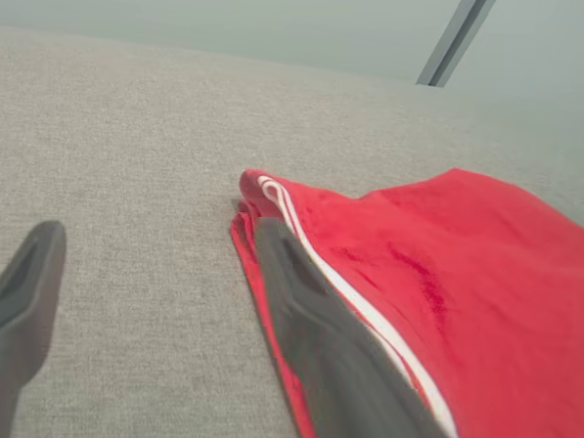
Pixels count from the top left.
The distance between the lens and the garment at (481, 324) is 9.4 inches.
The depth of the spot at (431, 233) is 10.6 inches.
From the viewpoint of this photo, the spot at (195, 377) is 7.5 inches away.
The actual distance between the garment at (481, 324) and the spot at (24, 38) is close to 14.4 inches.
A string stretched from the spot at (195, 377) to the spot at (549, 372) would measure 5.7 inches.
